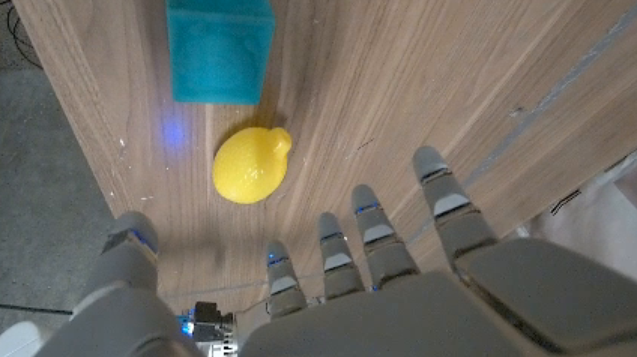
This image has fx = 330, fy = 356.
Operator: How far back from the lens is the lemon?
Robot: 28.9 cm
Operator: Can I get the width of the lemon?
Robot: 6.5 cm
